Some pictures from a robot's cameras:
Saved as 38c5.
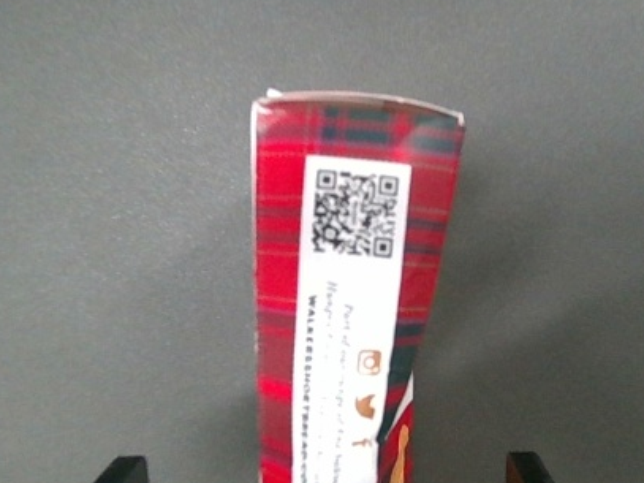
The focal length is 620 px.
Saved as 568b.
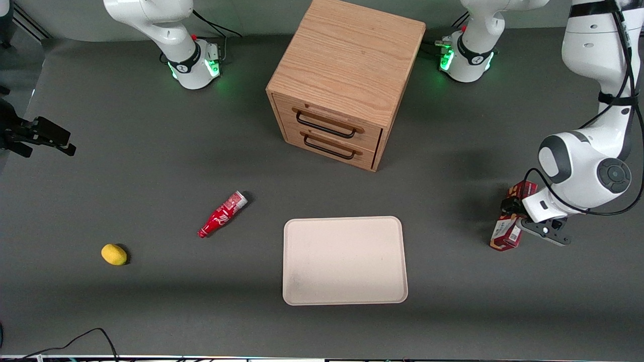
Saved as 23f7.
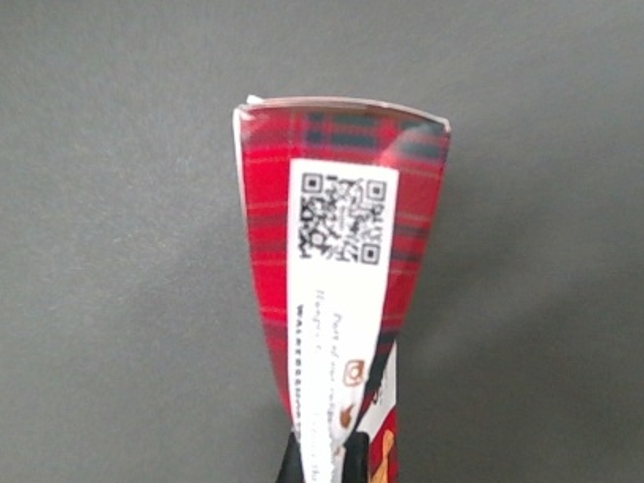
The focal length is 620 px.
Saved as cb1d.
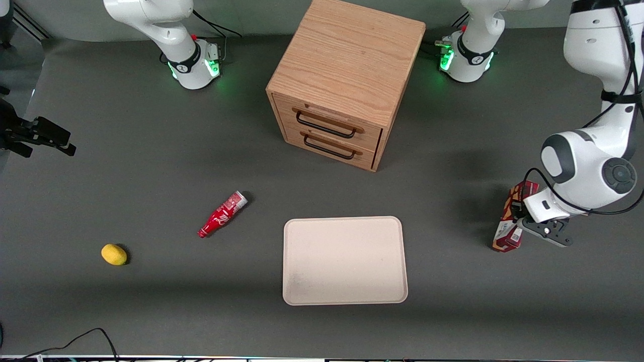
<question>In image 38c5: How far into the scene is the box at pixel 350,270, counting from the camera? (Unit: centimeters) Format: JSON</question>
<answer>{"estimate_cm": 10.6}</answer>
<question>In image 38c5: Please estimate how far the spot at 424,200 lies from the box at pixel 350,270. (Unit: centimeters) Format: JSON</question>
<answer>{"estimate_cm": 1.8}</answer>
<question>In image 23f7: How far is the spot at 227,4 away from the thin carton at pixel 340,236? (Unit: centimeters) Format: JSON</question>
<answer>{"estimate_cm": 15.9}</answer>
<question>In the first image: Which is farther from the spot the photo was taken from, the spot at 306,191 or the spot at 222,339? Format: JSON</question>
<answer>{"estimate": "spot at 222,339"}</answer>
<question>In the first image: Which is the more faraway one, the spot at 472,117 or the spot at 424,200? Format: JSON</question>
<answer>{"estimate": "spot at 472,117"}</answer>
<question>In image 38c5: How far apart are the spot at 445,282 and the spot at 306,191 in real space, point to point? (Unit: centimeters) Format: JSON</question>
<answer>{"estimate_cm": 12.0}</answer>
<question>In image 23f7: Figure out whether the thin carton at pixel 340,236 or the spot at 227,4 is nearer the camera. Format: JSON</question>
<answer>{"estimate": "thin carton at pixel 340,236"}</answer>
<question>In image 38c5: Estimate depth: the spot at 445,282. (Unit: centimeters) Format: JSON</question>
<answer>{"estimate_cm": 21.3}</answer>
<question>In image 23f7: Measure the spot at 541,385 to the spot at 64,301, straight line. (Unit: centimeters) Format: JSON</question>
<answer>{"estimate_cm": 18.7}</answer>
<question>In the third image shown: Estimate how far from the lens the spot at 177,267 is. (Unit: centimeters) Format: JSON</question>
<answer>{"estimate_cm": 23.6}</answer>
